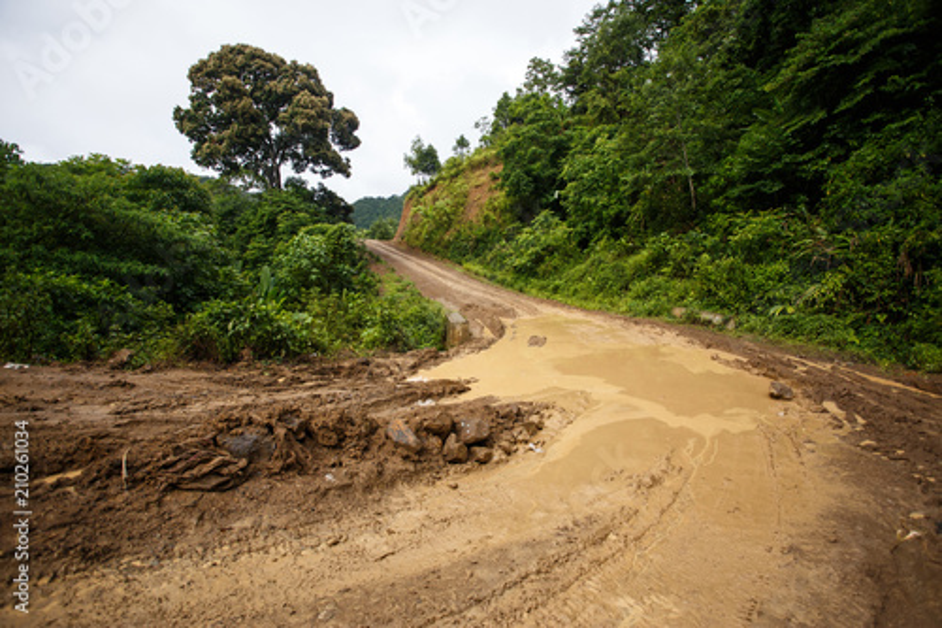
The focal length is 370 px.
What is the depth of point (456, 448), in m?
3.770
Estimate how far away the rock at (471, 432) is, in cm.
399.0
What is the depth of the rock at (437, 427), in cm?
400.0
